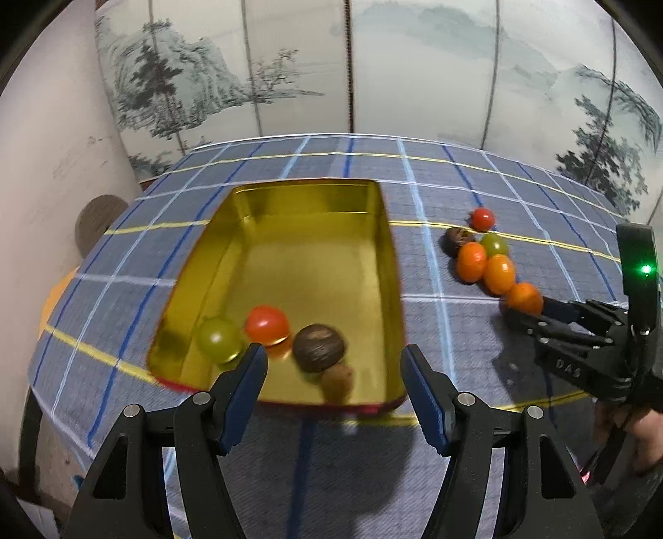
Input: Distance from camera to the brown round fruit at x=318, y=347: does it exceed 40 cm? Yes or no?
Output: no
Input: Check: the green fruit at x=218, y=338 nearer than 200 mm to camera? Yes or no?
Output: yes
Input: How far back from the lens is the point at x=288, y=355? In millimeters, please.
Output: 193 mm
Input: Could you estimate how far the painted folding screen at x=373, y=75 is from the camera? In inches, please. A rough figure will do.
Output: 25 in
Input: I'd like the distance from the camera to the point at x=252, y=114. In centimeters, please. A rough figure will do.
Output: 95 cm
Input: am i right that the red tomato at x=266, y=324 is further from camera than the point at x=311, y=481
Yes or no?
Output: yes
